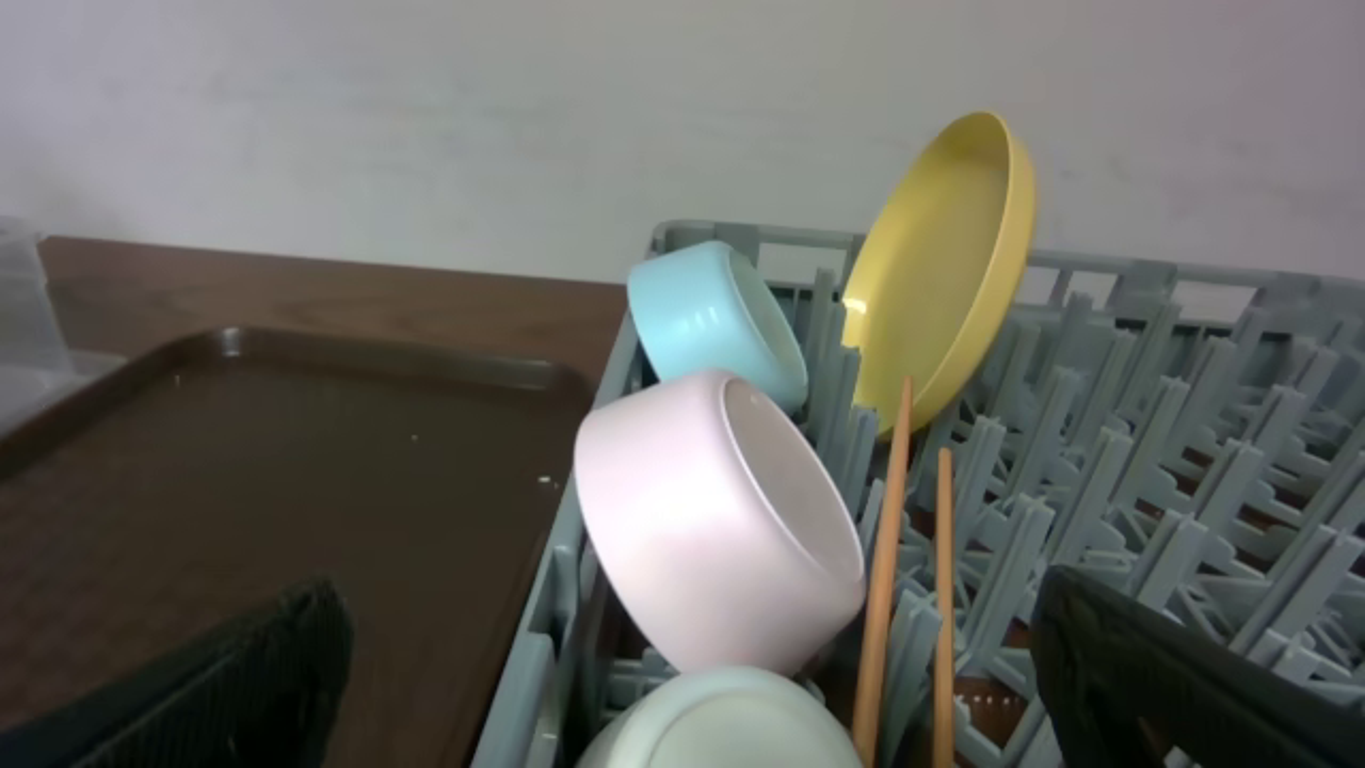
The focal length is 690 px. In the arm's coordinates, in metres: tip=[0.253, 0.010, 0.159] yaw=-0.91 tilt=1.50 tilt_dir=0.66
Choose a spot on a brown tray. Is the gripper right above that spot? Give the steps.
Brown tray: at (271, 459)
Where the gripper would land: below the picture
Offset right in the picture ≈ -0.218 m
Offset up in the picture ≈ 0.242 m
Picture right, in the arm's axes = (cos(yaw), sin(yaw)) = (cos(-0.91), sin(-0.91)) = (0.614, -0.790)
Picture up, in the arm's axes = (-sin(yaw), cos(yaw)) = (0.790, 0.614)
Move = offset right × picture right + offset up × picture up = -0.218 × (0.614, -0.790) + 0.242 × (0.790, 0.614) = (0.057, 0.321) m
New position = tip + move = (0.253, 0.010) + (0.057, 0.321) = (0.310, 0.331) m
Distance to move = √(0.057² + 0.321²) = 0.326 m
Lined up (within 0.02 m)? 0.326 ≥ 0.02, so no
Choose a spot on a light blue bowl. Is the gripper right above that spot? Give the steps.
Light blue bowl: at (704, 306)
Where the gripper would land: below the picture
Offset right in the picture ≈ 0.013 m
Offset up in the picture ≈ 0.233 m
Picture right, in the arm's axes = (cos(yaw), sin(yaw)) = (cos(-0.91), sin(-0.91)) = (0.614, -0.790)
Picture up, in the arm's axes = (-sin(yaw), cos(yaw)) = (0.790, 0.614)
Move = offset right × picture right + offset up × picture up = 0.013 × (0.614, -0.790) + 0.233 × (0.790, 0.614) = (0.192, 0.133) m
New position = tip + move = (0.253, 0.010) + (0.192, 0.133) = (0.445, 0.143) m
Distance to move = √(0.192² + 0.133²) = 0.234 m
Lined up (within 0.02 m)? 0.234 ≥ 0.02, so no
